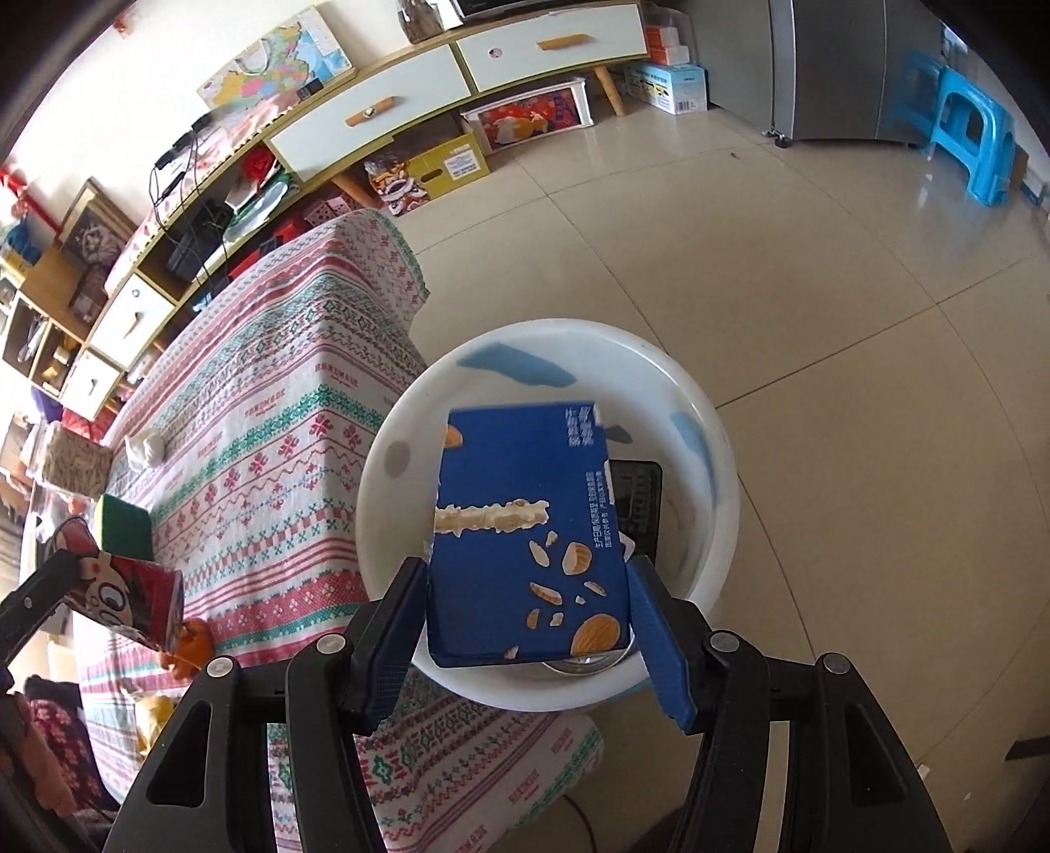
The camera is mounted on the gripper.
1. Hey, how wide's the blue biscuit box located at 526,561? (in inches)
2.1 inches.
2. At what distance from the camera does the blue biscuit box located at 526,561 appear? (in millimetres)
111 millimetres.
